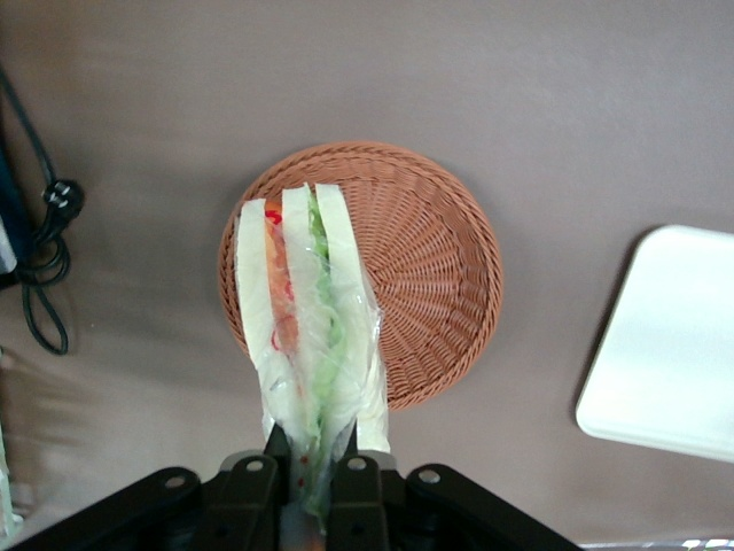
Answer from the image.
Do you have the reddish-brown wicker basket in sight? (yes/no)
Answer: Yes
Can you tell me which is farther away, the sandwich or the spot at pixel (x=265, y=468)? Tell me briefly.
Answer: The sandwich is further away.
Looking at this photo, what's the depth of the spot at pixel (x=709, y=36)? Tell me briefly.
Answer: It's about 0.406m away.
